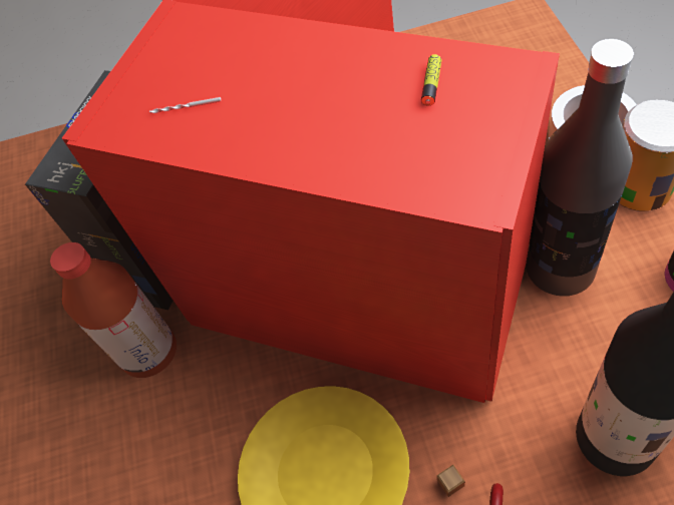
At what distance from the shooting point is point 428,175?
47.1 centimetres

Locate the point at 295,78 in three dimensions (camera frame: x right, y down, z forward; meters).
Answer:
(-0.032, -0.135, 0.542)

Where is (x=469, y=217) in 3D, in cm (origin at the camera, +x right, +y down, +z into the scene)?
(8.6, -2.2, 44.7)

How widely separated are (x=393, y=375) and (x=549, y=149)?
271 millimetres

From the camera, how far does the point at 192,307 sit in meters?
0.735

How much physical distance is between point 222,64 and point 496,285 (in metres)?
0.279

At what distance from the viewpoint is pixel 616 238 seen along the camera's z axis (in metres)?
0.765

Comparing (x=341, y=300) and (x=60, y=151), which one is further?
(x=60, y=151)

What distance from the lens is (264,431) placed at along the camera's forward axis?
27.02 inches

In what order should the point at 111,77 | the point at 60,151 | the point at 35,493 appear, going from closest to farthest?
the point at 111,77 → the point at 60,151 → the point at 35,493

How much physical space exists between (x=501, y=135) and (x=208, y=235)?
0.255 m

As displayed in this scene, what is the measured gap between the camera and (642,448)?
0.558m

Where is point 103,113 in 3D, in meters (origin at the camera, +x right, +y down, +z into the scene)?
(-0.181, -0.108, 0.549)

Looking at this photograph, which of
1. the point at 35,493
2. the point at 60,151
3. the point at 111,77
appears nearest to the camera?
the point at 111,77

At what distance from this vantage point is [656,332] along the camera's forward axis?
457mm

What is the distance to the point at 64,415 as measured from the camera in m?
0.743

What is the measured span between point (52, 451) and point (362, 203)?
1.522 ft

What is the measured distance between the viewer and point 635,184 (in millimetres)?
745

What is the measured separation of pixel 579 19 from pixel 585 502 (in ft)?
6.233

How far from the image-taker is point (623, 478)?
62.5 centimetres

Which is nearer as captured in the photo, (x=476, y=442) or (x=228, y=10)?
(x=228, y=10)

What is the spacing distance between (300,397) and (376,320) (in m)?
0.143
